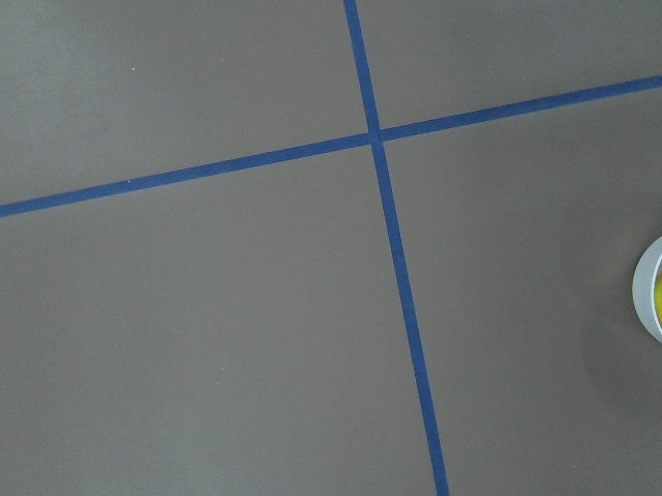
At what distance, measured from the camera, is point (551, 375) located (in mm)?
385

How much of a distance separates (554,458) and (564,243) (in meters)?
0.173

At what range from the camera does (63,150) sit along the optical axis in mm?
402

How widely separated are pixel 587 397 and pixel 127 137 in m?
0.430

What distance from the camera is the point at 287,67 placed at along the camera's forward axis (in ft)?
1.296

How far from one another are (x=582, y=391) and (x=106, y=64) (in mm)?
474

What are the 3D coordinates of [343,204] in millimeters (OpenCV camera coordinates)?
(11, -38, 392)

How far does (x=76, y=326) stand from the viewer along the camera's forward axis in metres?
0.399

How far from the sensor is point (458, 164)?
1.277ft

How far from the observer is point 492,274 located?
0.387 meters

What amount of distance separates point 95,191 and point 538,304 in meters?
0.375

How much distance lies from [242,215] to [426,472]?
0.257 metres

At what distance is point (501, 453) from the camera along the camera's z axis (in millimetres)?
386

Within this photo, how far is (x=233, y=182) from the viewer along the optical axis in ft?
1.299

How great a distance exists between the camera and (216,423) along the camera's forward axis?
0.394 meters

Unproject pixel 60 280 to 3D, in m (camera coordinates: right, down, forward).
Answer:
(-0.226, 0.025, 0.400)

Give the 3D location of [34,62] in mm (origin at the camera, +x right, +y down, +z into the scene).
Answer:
(-250, -159, 404)

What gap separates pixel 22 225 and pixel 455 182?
36.2cm
